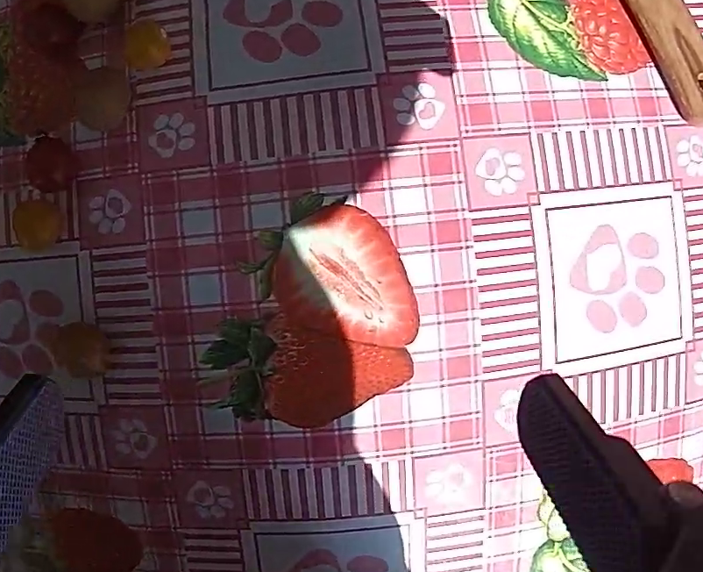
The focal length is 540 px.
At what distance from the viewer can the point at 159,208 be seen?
0.20 m

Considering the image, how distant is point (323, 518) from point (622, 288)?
15.4cm

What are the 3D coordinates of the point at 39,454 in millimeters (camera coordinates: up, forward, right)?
(-35, 91, -60)

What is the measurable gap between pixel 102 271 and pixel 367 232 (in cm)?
10.8

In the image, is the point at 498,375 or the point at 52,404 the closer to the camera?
the point at 52,404

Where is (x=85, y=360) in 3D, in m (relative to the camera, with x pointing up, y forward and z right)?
(-0.031, 0.189, -0.101)

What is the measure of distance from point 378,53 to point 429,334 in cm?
11.1

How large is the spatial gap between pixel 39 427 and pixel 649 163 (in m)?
0.23

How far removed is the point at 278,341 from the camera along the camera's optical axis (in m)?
0.20

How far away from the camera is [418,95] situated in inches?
7.85

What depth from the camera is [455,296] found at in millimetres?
204

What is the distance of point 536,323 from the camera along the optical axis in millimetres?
205

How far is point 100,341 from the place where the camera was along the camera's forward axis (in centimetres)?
19.3

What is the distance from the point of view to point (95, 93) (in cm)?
18.2

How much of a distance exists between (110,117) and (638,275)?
225 mm

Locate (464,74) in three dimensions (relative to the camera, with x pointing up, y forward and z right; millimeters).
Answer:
(82, 199, 46)

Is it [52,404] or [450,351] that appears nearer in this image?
[52,404]

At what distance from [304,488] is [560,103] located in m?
0.19

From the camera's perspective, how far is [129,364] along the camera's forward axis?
0.670ft

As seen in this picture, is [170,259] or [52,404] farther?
[170,259]

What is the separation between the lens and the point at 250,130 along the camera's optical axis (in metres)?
0.20
